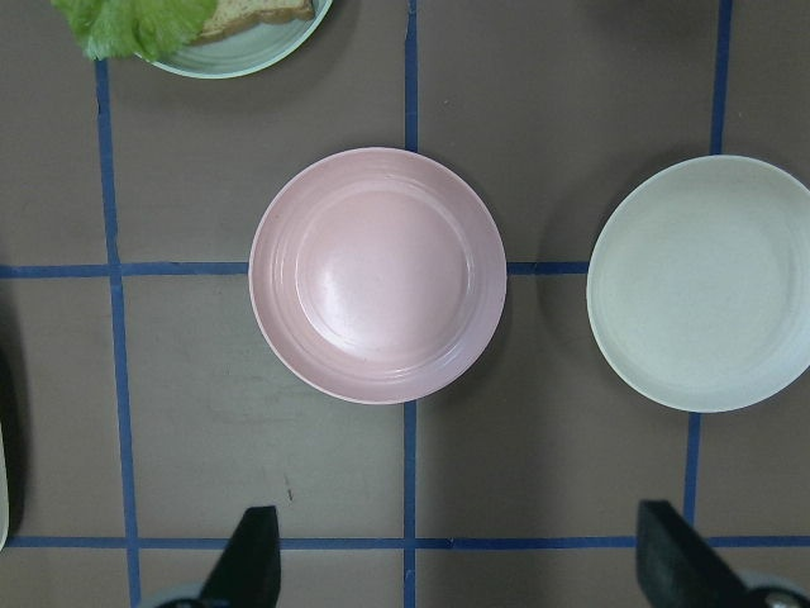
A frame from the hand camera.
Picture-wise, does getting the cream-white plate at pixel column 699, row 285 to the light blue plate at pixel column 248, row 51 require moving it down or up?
up
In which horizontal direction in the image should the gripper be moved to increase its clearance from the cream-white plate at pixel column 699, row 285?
left
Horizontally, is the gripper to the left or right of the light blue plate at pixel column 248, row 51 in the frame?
right
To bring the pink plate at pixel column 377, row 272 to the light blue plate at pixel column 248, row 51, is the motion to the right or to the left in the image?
left
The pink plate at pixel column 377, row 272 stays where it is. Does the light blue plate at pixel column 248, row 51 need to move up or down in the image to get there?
down
